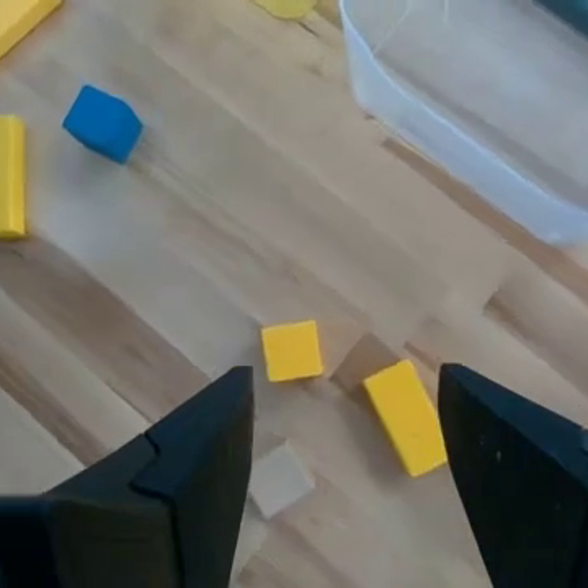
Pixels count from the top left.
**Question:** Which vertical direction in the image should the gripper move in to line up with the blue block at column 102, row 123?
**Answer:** up

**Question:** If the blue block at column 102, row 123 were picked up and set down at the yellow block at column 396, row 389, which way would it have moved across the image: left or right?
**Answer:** right

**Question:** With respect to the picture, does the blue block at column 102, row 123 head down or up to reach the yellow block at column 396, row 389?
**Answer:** down

